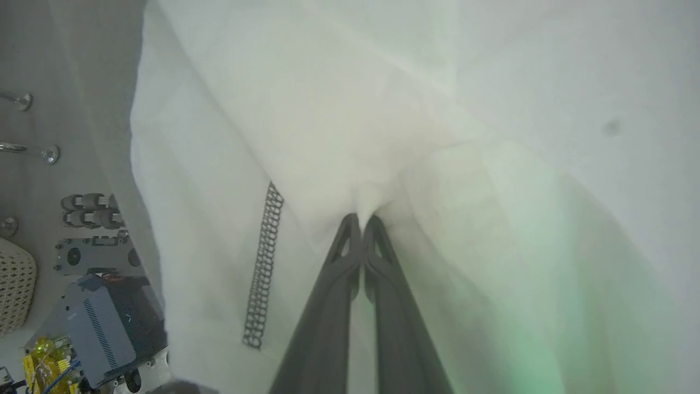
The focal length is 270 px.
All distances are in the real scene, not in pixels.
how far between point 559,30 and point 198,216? Roughly 145 mm.
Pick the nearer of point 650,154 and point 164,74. Point 650,154 sits closer.
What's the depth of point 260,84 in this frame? I'd say 105 mm.
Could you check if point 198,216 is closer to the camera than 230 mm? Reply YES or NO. YES
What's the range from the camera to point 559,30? The camera is 87 mm from point 559,30.
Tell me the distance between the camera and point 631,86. Somewhere near 80 mm.
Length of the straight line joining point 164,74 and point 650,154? 180 mm
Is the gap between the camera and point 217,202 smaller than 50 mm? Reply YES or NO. NO
